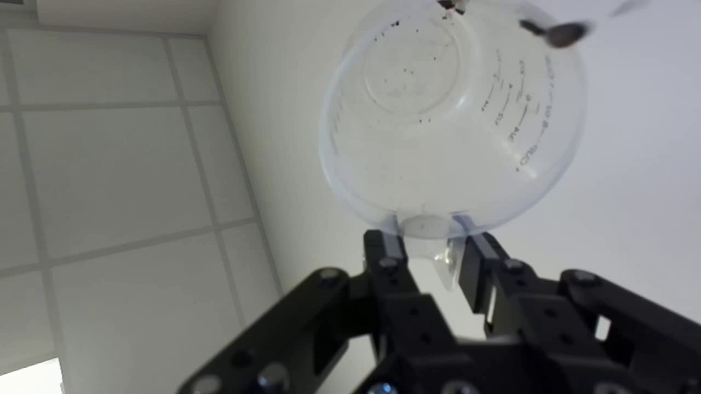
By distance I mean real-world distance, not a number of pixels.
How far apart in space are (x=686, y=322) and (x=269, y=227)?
1.073 metres

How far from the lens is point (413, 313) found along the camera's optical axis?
0.315ft

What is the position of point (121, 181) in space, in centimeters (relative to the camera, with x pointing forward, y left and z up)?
(100.7, 57.3, 3.9)

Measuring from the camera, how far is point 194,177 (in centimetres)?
109.9

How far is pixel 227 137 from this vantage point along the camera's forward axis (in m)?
1.171

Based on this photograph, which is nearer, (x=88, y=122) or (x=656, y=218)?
(x=656, y=218)

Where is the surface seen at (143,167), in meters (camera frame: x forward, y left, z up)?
(1.040, 0.535, 0.079)

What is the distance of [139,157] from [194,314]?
42.9 cm

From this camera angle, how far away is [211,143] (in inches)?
45.02

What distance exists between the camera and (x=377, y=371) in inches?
3.47

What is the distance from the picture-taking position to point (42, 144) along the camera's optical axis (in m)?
0.946

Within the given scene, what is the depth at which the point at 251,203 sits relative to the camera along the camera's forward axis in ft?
3.797

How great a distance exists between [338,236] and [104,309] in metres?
0.573

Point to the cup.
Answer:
(438,158)

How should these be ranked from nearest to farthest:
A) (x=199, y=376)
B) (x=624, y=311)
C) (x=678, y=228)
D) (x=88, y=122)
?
(x=199, y=376), (x=624, y=311), (x=678, y=228), (x=88, y=122)

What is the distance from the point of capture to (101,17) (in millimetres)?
1034

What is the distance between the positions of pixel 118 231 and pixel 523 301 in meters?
1.067

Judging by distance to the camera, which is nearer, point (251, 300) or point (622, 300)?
point (622, 300)
